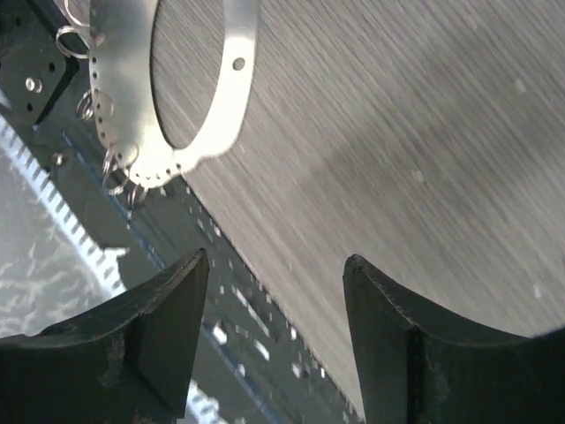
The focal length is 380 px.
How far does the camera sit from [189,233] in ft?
0.846

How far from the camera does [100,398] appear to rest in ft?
0.208

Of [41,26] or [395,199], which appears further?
[41,26]

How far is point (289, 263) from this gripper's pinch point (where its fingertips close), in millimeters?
84

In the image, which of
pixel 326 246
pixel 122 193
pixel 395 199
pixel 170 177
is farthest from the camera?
pixel 122 193

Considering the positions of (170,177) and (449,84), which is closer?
(449,84)

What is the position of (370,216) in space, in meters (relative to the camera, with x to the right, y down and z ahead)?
(0.047, 0.003, 0.204)

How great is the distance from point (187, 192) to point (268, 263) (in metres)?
0.071

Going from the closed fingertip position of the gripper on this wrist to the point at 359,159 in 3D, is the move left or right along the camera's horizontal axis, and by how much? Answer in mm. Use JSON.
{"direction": "right", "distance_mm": 44}

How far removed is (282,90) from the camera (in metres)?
0.207

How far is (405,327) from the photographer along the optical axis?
0.078m

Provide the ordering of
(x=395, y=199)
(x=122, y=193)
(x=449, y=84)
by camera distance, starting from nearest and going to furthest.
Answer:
(x=449, y=84) → (x=395, y=199) → (x=122, y=193)

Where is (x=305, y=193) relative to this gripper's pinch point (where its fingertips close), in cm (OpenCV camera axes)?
(1.6, -3.0, 6.7)

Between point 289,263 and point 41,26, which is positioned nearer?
point 289,263

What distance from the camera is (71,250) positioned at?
0.309m

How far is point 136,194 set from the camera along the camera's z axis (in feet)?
0.878

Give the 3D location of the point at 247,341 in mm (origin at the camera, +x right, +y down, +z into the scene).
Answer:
(-24, 88, 260)

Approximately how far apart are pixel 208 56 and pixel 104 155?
0.362 ft

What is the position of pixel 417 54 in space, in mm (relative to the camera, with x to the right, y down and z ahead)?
(62, -73, 176)

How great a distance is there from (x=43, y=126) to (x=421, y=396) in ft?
1.025

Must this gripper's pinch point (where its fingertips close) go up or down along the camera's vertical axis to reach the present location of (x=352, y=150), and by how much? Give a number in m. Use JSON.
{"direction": "up", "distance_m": 0.052}

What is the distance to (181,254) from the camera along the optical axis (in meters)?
0.266

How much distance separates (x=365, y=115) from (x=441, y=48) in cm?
4.4

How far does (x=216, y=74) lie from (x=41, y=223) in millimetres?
210

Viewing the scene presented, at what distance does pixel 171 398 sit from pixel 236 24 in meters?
0.185

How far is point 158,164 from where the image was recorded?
252 millimetres

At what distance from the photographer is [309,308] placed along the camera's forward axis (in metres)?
0.234
